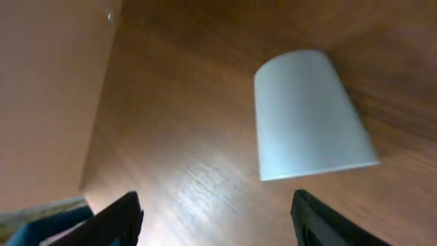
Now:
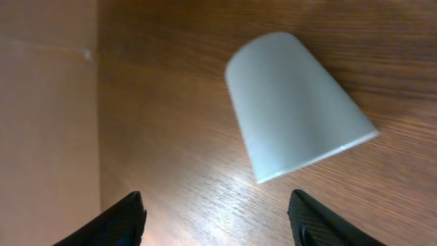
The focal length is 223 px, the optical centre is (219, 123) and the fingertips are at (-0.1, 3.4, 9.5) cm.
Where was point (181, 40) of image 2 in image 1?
[215, 28]
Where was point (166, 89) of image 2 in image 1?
[186, 71]
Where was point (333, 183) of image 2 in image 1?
[329, 195]
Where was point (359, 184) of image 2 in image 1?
[353, 201]
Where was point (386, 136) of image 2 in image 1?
[389, 164]
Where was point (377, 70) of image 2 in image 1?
[395, 103]
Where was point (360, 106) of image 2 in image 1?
[372, 132]
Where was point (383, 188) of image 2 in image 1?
[374, 209]
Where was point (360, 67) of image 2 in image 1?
[379, 97]
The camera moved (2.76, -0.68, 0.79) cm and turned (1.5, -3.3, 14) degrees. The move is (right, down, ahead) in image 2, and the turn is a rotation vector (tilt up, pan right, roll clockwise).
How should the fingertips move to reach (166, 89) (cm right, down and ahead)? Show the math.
Match in image 1: (186, 71)
Lens distortion: small
With the camera's turn undone = (186, 71) rotated by (-1.5, 3.3, -14) degrees = (188, 85)
Parallax in x = 188 - 166 = 22 px
Pixels from centre = 188 - 219 = -31 px
Depth = (focal length · move right - pixels from centre · move ahead) / parallax = (223 · 2.76 - (-31) · 0.79) / 22 = (615.48 - (-24.49)) / 22 = 639.97 / 22 = 29.1 cm
Right of the camera = (x - centre x) · depth / focal length = (166 - 219) · 29.1 / 223 = -6.9 cm
Down from the camera = (y - centre y) · depth / focal length = (89 - 123) · 29.1 / 223 = -4.4 cm
Offset = (right, down, depth) - fingertips = (-6.9, -4.4, 29.1) - (-0.1, 3.4, 9.5) = (-6.8, -7.8, 19.6) cm
Is that point where the fingertips would close? no
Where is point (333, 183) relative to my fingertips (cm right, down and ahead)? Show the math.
Match in image 1: (329, 195)
Lens distortion: small
With the camera's turn undone = (329, 195) rotated by (-1.5, 3.3, -14) degrees = (362, 172)
Parallax in x = 362 - 333 = 29 px
Pixels from centre = 362 - 219 = 143 px
Depth = (focal length · move right - pixels from centre · move ahead) / parallax = (223 · 2.76 - 143 · 0.79) / 29 = (615.48 - 112.97) / 29 = 502.51 / 29 = 17.3 cm
Right of the camera ≈ 9.0 cm
Down from the camera ≈ 4.7 cm
Offset = (right, down, depth) - fingertips = (9.0, 4.7, 17.3) - (-0.1, 3.4, 9.5) = (9.1, 1.3, 7.8) cm
Is that point where the fingertips would close? no
